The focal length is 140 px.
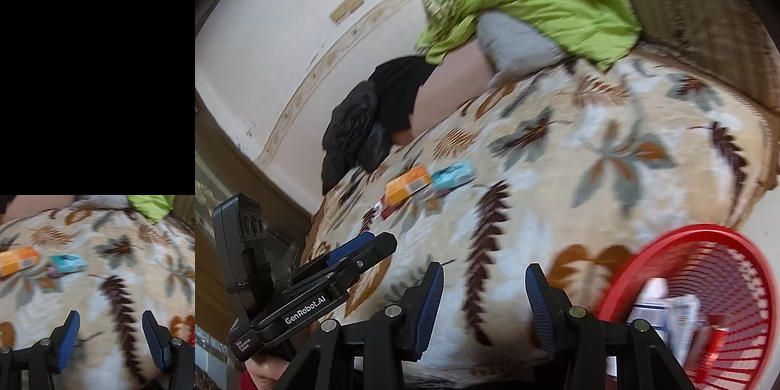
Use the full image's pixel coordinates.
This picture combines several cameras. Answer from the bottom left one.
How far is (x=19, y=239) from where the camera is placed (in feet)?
1.26

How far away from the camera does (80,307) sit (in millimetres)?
264

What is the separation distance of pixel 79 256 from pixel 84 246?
2.07 inches

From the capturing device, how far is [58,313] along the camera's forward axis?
252mm

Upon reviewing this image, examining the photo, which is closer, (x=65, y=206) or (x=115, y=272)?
(x=115, y=272)

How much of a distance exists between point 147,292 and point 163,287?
4.6cm

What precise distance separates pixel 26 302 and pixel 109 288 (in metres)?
0.17

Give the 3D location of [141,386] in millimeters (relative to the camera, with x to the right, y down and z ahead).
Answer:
(67, 160, 196)

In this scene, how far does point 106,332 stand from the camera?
236 mm

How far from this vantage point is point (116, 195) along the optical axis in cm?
53.6

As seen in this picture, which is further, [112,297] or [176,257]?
[176,257]

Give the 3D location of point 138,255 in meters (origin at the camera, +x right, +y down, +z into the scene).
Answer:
(0.112, -0.101, 0.376)

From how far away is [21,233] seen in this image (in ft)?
1.35

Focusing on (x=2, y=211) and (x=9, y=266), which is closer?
(x=9, y=266)

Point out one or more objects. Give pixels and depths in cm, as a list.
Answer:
- blanket [112,266]: 34.3 cm

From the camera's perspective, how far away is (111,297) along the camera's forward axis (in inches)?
11.13

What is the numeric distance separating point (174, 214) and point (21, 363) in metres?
0.83

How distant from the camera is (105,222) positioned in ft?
1.65
